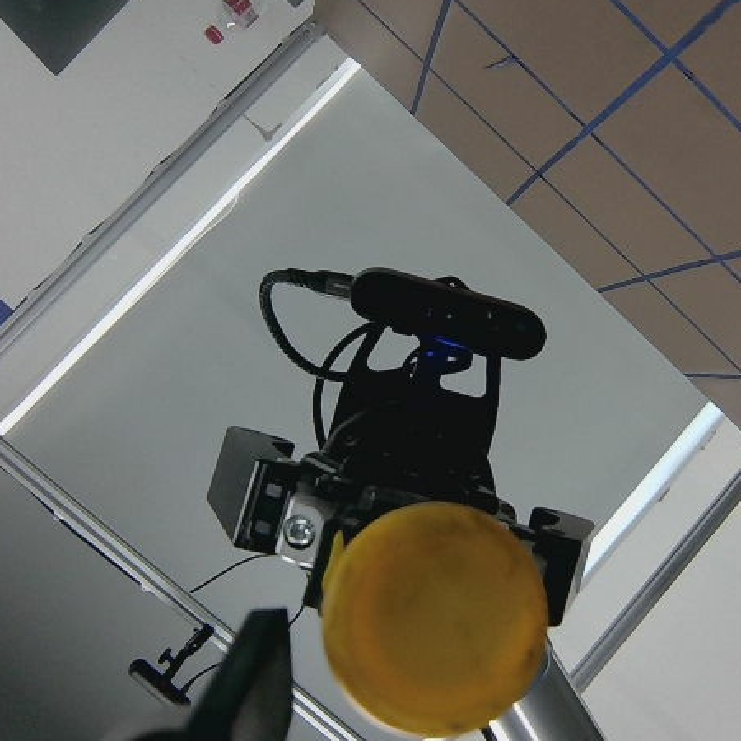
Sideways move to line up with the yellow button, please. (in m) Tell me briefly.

0.016 metres left, more or less.

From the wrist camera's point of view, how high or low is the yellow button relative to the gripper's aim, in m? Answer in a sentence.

That's 0.023 metres up, gripper frame.

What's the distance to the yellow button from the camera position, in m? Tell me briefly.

0.118 metres.

